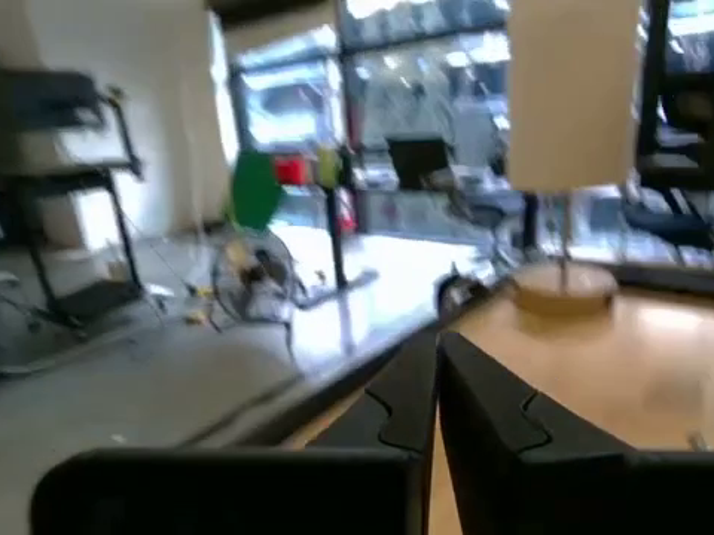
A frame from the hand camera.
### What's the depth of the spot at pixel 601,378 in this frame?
0.47 m

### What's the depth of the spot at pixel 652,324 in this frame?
0.57 m

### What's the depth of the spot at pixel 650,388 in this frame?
0.45 m

